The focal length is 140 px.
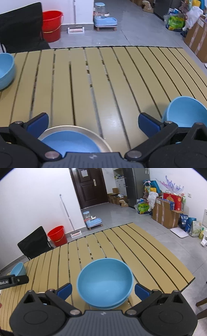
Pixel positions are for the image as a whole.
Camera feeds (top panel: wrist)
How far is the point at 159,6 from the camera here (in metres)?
2.37

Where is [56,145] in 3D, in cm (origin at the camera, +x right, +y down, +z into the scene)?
(-10.1, 13.7, 27.8)

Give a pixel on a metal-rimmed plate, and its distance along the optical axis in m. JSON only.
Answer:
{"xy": [73, 140], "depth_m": 0.286}

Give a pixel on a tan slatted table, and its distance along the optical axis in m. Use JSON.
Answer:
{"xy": [94, 76], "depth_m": 0.456}

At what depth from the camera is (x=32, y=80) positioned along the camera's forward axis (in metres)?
0.42

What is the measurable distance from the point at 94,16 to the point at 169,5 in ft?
4.91

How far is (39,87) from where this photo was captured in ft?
1.33

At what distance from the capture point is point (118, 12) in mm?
2389

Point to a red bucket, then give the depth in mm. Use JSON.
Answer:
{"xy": [52, 25], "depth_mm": 1299}

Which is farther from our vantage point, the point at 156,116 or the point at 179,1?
the point at 179,1

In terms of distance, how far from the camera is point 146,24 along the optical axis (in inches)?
82.90

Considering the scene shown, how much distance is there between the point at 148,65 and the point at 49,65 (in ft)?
1.22

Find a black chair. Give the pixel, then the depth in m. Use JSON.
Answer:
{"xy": [18, 27], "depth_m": 0.755}

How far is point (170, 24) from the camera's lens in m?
2.01

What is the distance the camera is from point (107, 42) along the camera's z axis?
1559 mm

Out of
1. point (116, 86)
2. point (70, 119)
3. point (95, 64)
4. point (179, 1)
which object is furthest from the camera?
point (179, 1)

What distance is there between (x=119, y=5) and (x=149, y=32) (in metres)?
1.33

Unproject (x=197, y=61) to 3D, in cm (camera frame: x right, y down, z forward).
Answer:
(125.8, -29.5, 154.7)

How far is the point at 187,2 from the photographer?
1770 millimetres

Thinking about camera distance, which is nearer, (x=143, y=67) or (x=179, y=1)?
(x=143, y=67)

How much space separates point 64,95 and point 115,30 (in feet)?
5.24
